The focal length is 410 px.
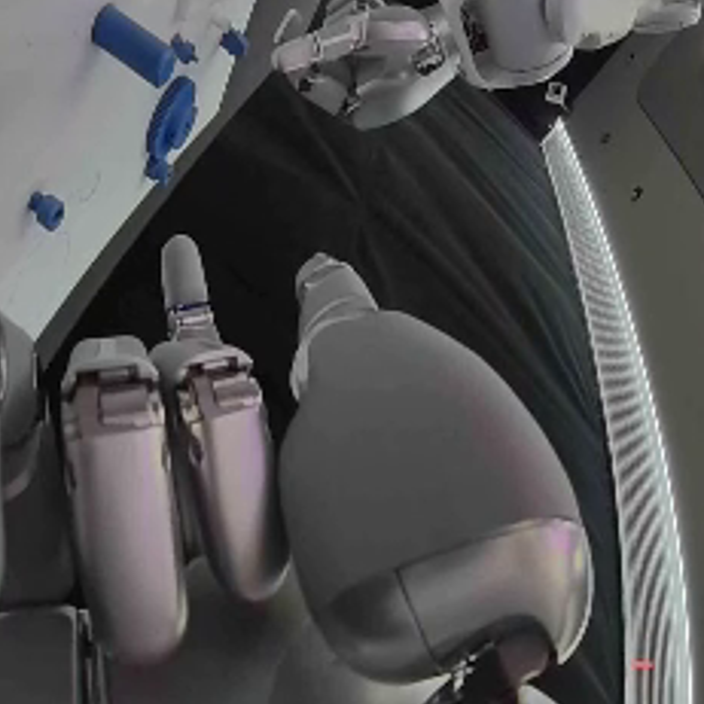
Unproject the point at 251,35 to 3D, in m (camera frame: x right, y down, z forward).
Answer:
(-0.113, -0.297, 0.410)

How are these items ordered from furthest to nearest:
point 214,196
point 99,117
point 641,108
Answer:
point 641,108, point 214,196, point 99,117

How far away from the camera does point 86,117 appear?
15.8 cm

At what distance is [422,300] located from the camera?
3.420ft

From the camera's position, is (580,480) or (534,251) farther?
(534,251)

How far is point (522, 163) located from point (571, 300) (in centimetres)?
85.9

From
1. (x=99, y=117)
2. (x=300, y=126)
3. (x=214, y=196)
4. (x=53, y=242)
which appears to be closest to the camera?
(x=99, y=117)

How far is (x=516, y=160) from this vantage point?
2.156 metres

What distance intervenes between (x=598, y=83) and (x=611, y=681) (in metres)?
2.793

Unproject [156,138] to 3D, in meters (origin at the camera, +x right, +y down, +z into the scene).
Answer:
(-0.149, -0.131, 0.273)

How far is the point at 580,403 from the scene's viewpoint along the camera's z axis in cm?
133.0

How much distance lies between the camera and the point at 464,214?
1.413 metres

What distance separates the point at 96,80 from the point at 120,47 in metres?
0.031

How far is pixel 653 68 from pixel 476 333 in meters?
2.090

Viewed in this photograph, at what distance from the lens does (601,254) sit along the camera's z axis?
1.820 metres

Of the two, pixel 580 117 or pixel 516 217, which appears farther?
pixel 580 117

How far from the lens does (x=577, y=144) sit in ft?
7.719

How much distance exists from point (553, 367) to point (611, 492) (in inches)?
15.54

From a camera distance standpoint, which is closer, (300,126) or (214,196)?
(214,196)

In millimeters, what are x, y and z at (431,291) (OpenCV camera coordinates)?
(214, -128, 1088)

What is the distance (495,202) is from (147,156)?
160.4 centimetres

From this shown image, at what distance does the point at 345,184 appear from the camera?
1054mm

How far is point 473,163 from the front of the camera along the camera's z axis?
1.708 m
